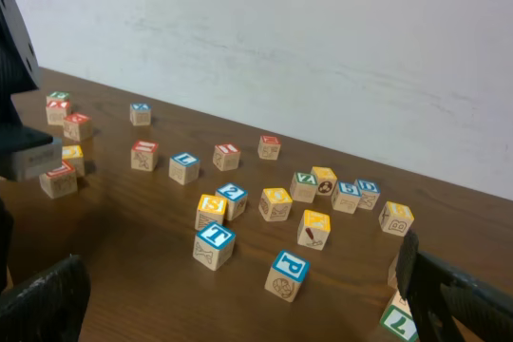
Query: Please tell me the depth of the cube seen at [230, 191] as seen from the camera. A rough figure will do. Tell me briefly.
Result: Looks like 37 centimetres.
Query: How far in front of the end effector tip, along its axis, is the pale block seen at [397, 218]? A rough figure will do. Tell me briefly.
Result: 27 centimetres from the fingertips.
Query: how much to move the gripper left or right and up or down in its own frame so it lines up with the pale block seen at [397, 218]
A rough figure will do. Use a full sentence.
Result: It's 20 centimetres to the right and 15 centimetres down in the gripper's frame.
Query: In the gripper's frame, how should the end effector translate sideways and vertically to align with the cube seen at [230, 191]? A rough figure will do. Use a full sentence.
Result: It's 1 centimetre to the left and 11 centimetres down in the gripper's frame.
